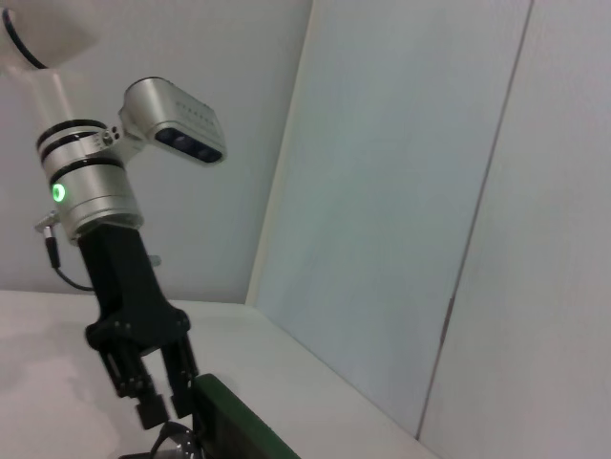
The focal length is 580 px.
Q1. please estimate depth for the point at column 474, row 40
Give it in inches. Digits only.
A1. 23.6

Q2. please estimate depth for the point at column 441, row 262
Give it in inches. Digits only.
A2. 23.8

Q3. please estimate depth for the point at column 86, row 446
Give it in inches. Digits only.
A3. 18.2

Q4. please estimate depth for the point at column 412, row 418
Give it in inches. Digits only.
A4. 24.3

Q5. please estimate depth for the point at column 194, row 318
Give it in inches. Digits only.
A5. 31.7

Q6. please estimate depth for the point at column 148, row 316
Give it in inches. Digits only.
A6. 15.3

